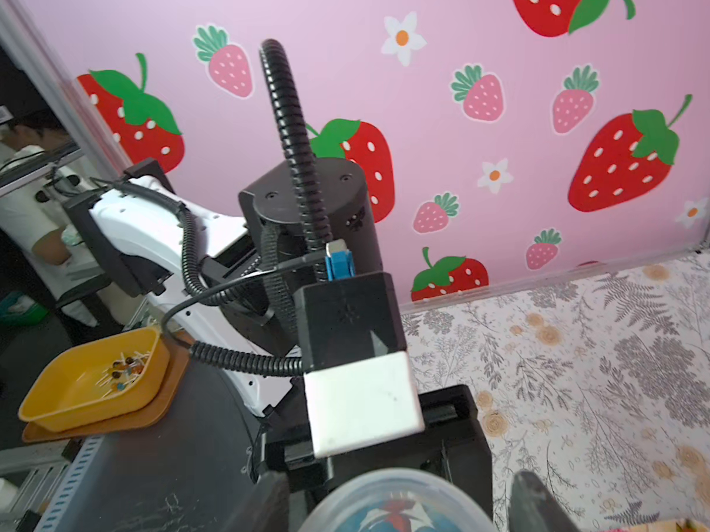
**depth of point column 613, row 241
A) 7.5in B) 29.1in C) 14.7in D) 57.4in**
B) 29.1in

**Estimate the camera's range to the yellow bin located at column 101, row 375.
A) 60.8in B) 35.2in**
B) 35.2in

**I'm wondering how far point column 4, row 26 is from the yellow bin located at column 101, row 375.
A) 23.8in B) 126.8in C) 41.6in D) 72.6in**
A) 23.8in

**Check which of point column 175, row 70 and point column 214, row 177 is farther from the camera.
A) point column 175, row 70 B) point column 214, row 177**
B) point column 214, row 177

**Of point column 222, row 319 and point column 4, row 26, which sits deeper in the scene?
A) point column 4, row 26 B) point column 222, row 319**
A) point column 4, row 26

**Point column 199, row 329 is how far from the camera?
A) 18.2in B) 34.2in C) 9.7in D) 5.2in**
A) 18.2in

